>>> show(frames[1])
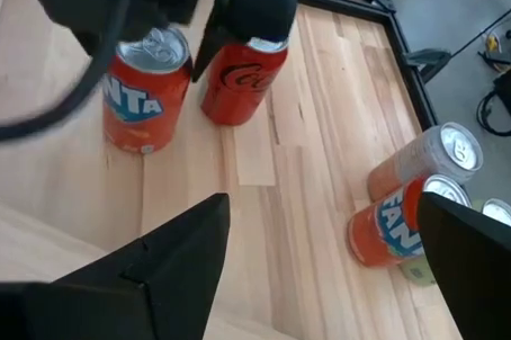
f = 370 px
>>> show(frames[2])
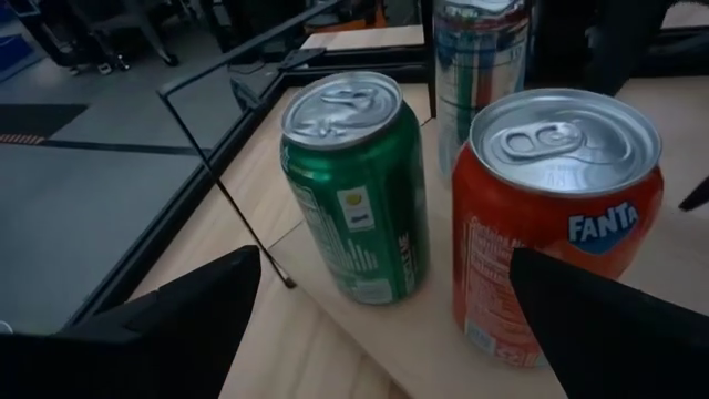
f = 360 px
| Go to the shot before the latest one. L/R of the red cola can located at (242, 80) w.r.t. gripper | left |
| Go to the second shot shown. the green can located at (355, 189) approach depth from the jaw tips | 4.1 cm |
